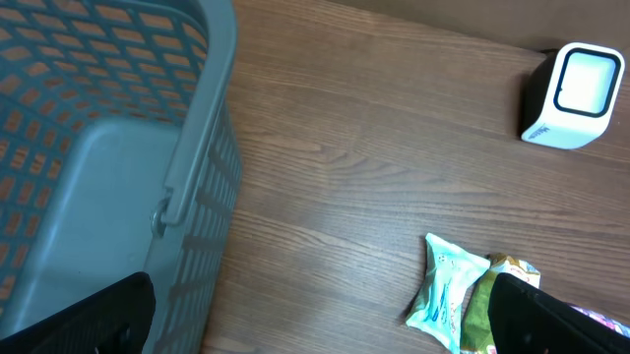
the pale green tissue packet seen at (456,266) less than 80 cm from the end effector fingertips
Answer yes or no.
Yes
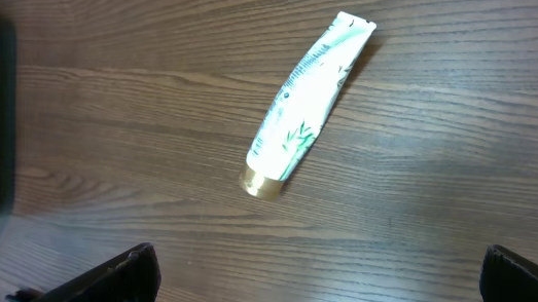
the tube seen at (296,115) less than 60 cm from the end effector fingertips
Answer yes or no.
Yes
